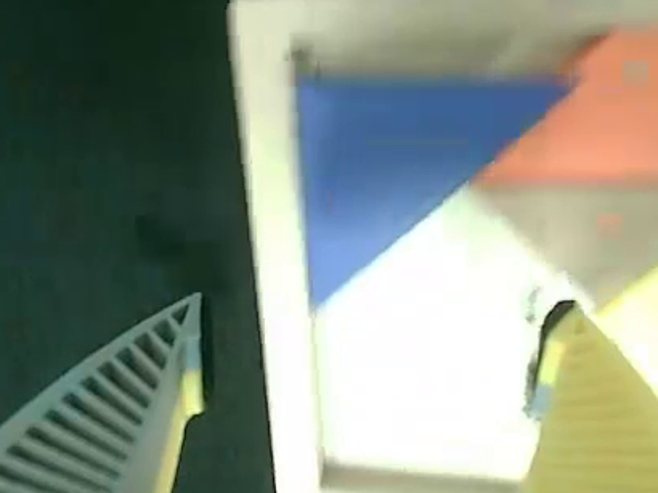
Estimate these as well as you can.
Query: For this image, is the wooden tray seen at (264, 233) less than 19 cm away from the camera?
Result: yes
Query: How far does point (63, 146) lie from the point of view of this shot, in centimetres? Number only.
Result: 14.9
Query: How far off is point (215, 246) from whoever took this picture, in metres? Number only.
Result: 0.153
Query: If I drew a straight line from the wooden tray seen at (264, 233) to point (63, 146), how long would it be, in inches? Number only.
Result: 1.8
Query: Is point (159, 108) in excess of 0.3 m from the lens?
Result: no
